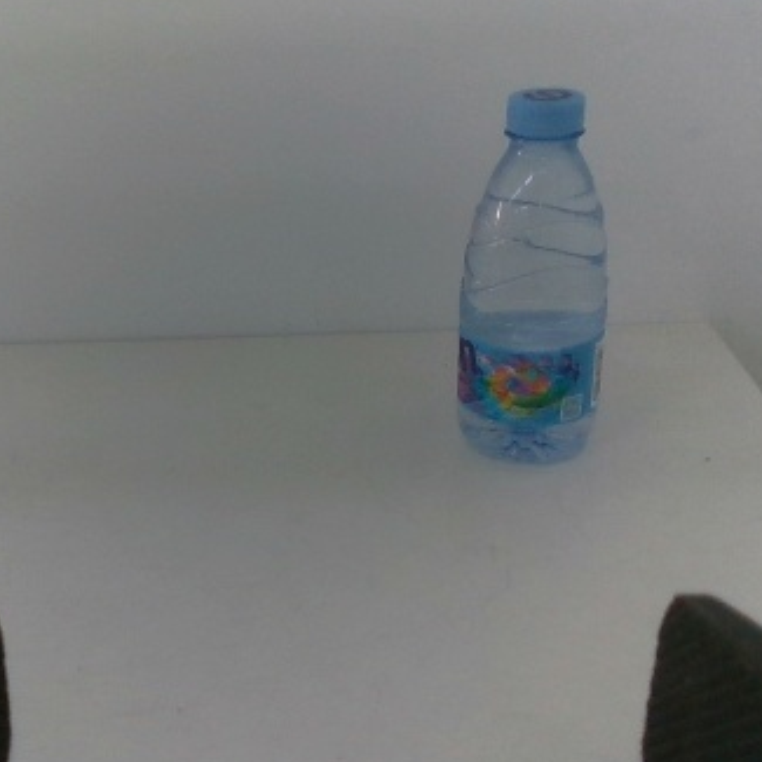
width of the bottle = 6.0cm
the bottle longest visible dimension = 16.6cm
lens-to-bottle distance = 45.0cm
